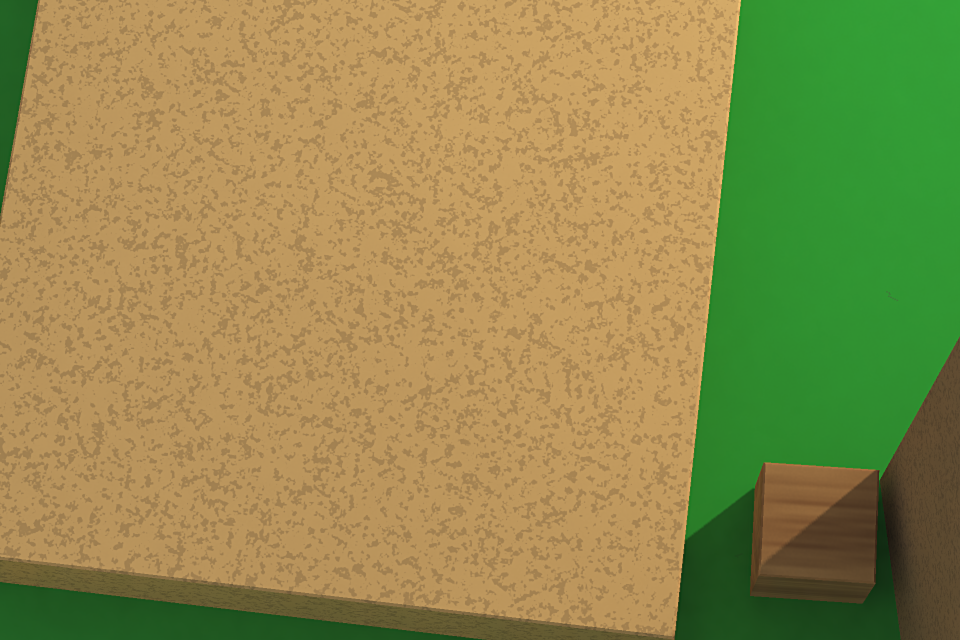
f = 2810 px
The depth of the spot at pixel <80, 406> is 34 inches.
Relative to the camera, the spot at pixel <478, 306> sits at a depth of 34 inches.
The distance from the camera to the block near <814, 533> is 34 inches.
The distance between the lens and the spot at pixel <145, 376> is 34 inches.
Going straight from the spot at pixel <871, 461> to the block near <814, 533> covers 2 inches.
